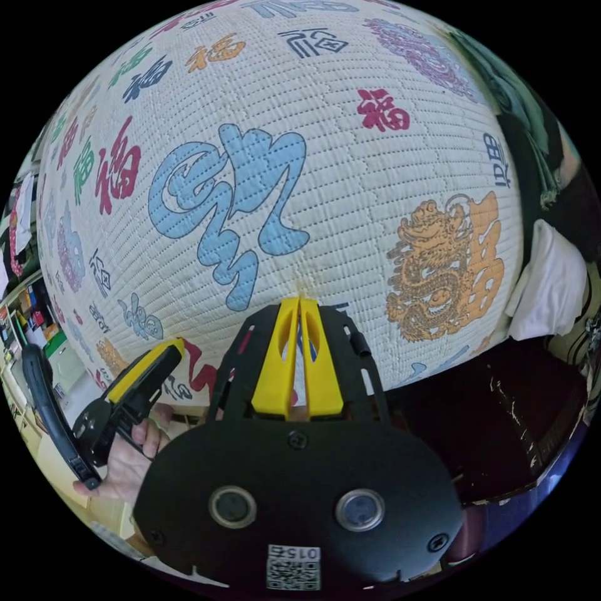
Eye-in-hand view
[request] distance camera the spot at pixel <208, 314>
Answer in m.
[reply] 0.17 m
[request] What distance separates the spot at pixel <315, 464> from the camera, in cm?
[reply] 4 cm
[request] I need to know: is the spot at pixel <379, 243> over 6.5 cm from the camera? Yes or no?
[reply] yes
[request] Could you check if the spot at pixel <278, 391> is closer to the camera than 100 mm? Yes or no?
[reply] yes
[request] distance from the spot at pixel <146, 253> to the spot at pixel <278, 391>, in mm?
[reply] 196 mm
